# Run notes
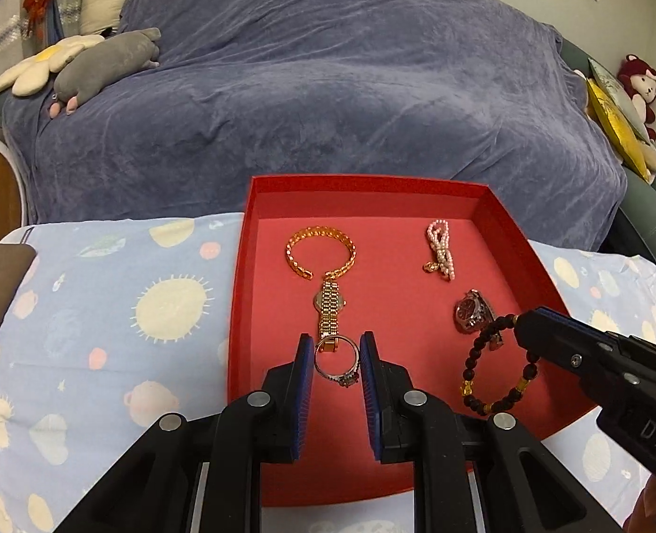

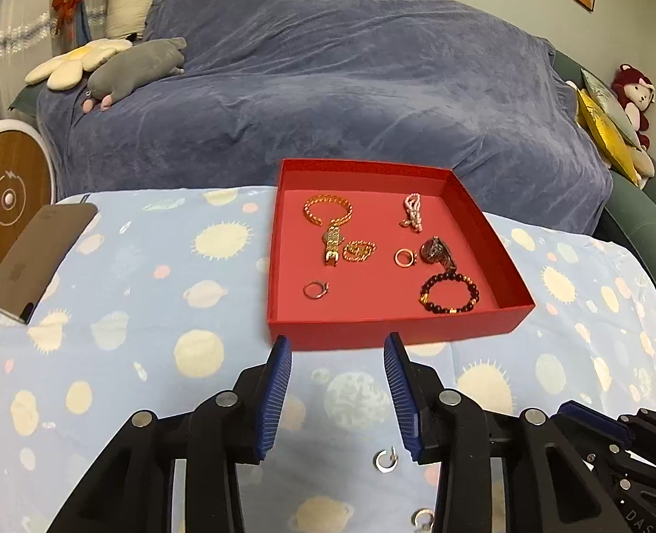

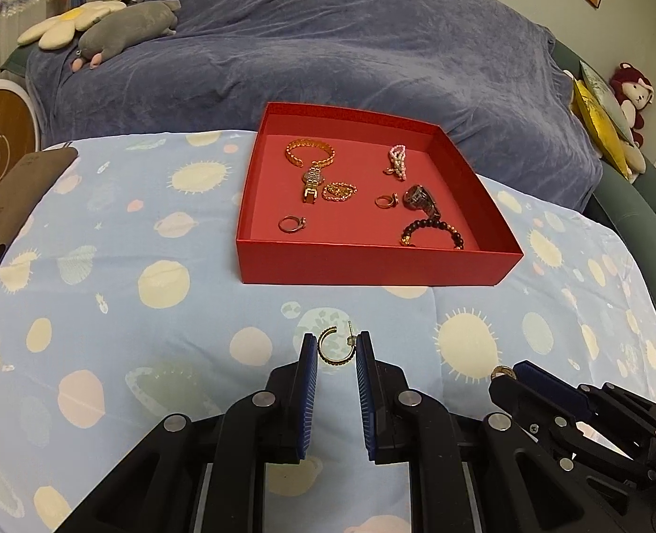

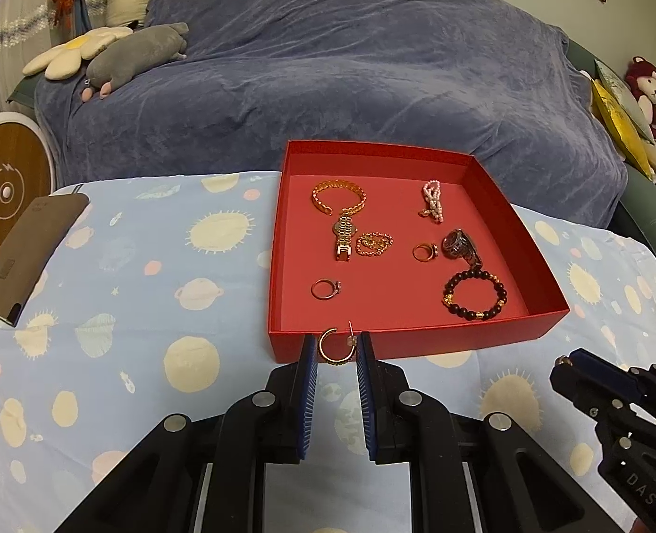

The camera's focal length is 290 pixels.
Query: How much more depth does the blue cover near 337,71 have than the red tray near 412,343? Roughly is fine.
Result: By about 20 inches.
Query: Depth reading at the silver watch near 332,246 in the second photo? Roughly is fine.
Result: I'd say 12 inches.
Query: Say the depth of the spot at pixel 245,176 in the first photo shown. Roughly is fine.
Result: Roughly 26 inches.
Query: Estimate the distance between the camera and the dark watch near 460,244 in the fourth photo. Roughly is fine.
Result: Estimated at 10 inches.
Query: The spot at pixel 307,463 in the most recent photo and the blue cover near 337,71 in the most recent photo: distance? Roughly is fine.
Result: They're about 33 inches apart.
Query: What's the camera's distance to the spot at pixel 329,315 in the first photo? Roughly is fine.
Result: Looks like 8 inches.
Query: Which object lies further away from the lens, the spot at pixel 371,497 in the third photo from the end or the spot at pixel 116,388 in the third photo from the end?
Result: The spot at pixel 116,388 in the third photo from the end.
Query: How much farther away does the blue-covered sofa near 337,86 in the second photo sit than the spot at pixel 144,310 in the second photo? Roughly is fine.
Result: Depth difference is 21 inches.
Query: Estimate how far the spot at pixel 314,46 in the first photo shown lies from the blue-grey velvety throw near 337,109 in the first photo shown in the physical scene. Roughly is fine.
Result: Somewhere around 16 inches.
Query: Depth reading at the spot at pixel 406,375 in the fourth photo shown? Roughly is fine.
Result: Estimated at 8 inches.
